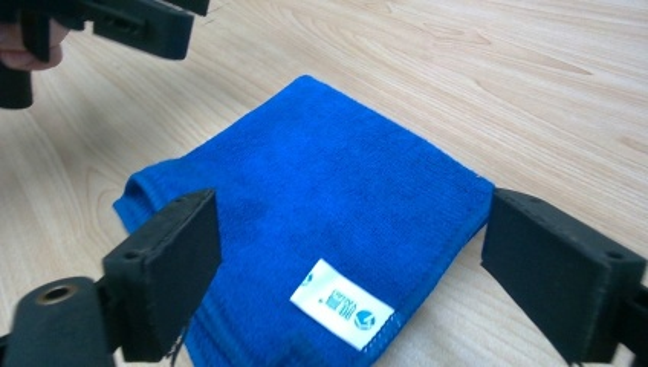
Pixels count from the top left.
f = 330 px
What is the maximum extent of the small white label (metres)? 0.035
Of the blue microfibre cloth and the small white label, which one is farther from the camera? blue microfibre cloth
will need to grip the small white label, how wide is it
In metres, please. 0.020
